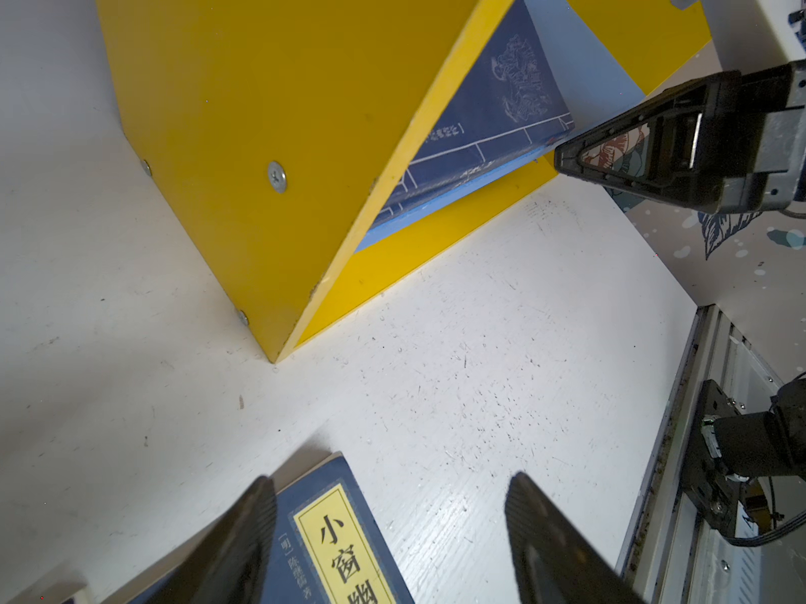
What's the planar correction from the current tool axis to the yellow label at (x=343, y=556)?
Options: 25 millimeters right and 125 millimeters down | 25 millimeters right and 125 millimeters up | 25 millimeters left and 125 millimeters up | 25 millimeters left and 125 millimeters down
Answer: 25 millimeters left and 125 millimeters down
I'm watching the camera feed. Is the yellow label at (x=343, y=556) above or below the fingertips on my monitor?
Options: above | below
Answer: below
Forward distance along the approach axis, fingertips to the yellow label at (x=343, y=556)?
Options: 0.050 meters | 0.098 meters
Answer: 0.050 meters
